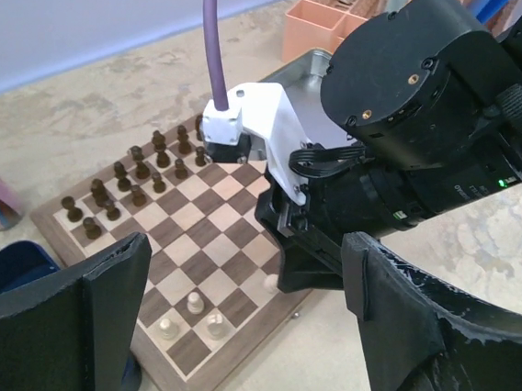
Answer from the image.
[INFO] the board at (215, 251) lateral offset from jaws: Left 5.3 cm.
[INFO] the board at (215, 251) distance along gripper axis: 14.7 cm.
